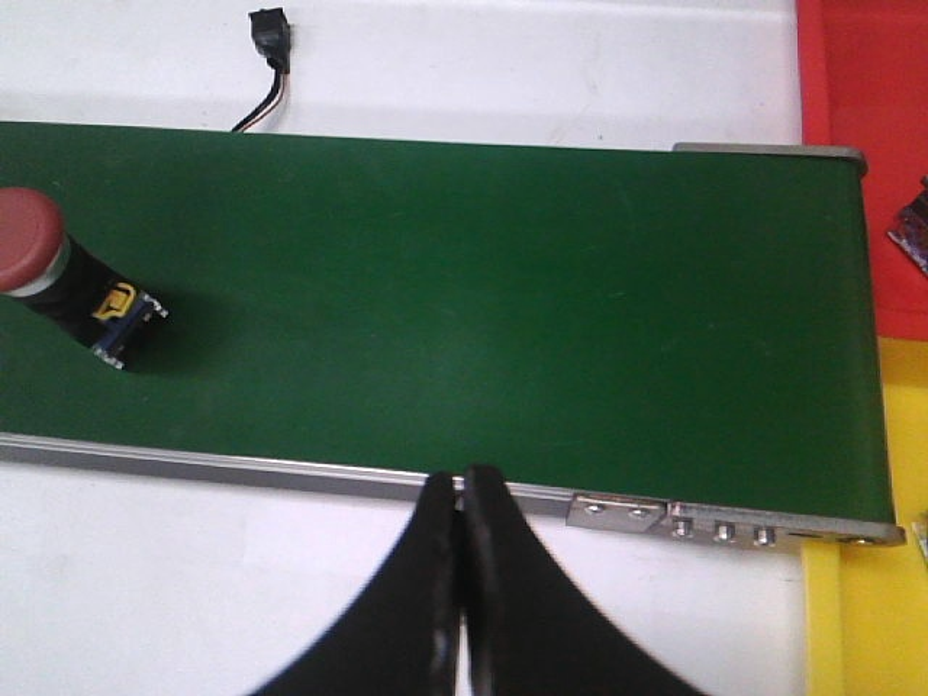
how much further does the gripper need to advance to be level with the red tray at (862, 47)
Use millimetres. I'd say 340mm.
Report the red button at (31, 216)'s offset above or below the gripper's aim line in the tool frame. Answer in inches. It's 0.9in up in the gripper's frame.
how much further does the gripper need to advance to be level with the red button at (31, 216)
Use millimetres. I'd say 132mm.
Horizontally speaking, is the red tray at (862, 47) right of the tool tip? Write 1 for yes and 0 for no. 1
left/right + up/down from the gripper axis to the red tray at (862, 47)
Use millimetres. Go 221mm right and 78mm up.
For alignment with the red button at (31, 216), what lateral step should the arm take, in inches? 5.6in left, more or less.
